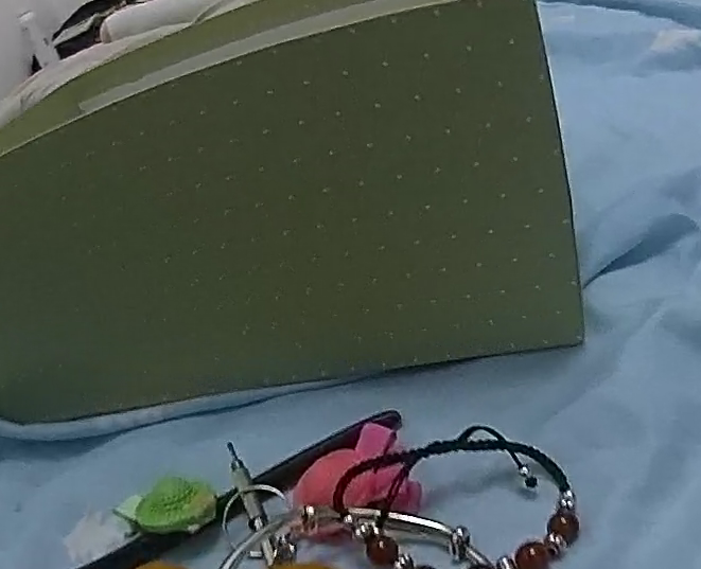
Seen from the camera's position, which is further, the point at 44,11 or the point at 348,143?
the point at 44,11

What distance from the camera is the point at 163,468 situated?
20.3 cm

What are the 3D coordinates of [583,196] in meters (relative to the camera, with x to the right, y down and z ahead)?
(0.095, -0.039, 0.256)

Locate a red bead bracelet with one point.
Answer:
(532, 562)

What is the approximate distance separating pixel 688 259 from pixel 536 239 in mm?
73

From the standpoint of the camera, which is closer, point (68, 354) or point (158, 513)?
point (158, 513)

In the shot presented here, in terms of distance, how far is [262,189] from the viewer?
179mm

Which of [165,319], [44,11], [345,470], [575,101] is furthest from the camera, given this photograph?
[44,11]

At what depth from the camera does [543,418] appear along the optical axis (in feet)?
0.562

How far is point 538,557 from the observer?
131 mm

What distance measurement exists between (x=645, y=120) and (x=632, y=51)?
10.9 centimetres

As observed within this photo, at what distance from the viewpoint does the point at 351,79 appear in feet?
0.520

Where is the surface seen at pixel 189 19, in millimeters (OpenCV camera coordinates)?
(-233, -408, 906)

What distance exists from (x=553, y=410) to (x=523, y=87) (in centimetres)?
8.7

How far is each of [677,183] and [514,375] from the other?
0.112 meters

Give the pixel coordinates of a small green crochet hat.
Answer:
(169, 505)

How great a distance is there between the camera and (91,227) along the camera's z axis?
0.193 metres

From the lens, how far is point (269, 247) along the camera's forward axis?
0.189 meters

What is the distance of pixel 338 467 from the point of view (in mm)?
166
